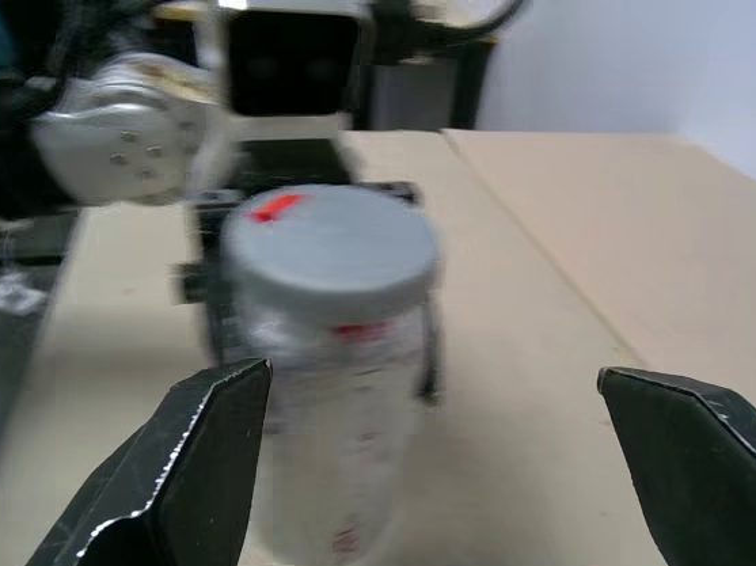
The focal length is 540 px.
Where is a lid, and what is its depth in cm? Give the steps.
Position in the image: (331, 254)
Edges: (224, 255), (439, 255)
Size in pixels = 439 - 224 = 215 px
Actual size ≈ 4.5 cm
Distance from the camera = focal length * actual size / size in pixels = 540 * 4.5 / 215 = 11.3 cm
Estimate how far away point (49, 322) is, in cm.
34.4
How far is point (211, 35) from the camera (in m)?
0.15
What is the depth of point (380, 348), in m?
0.12
